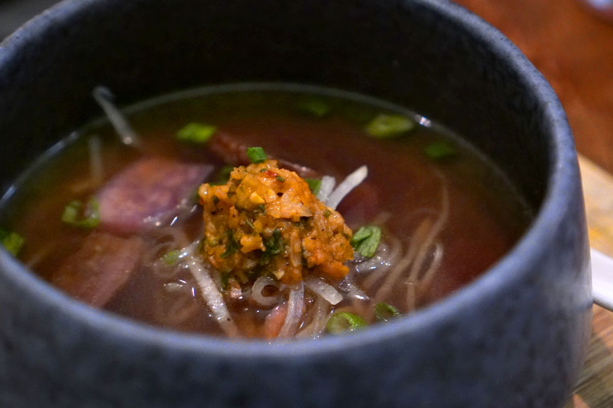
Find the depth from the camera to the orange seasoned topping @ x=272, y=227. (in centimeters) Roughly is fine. Approximately 25 centimeters.
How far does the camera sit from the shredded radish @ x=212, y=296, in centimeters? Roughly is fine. Estimated at 27 centimeters.
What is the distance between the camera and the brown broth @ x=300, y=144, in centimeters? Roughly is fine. Around 31 centimeters.
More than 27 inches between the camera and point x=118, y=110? No.
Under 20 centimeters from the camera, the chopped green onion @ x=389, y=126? No.
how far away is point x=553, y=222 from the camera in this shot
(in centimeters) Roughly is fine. 21 centimeters or so.
